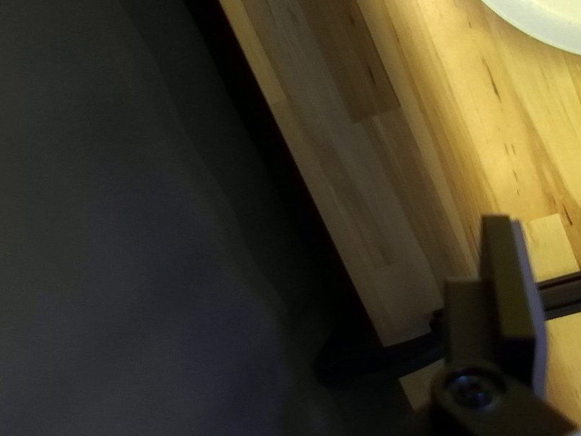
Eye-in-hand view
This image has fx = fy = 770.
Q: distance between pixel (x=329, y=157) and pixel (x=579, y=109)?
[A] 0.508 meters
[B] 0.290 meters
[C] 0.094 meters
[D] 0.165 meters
D
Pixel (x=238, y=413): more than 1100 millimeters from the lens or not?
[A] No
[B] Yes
A
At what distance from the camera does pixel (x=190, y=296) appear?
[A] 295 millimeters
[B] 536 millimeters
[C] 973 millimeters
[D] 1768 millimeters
B
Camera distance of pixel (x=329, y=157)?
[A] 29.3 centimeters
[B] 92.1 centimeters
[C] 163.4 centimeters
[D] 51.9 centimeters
D
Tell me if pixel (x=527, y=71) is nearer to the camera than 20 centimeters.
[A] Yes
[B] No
B
